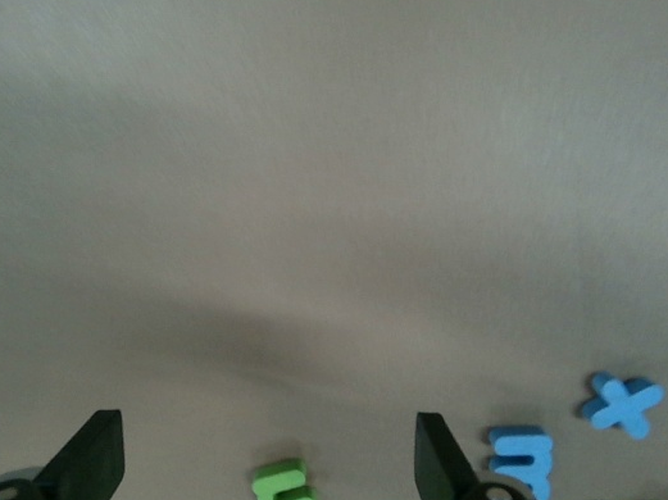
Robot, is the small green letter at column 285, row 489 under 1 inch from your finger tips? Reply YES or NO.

NO

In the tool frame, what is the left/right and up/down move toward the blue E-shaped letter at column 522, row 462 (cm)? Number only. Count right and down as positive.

+10.5, +3.1

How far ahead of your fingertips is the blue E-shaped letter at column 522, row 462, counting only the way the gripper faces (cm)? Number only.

4.4

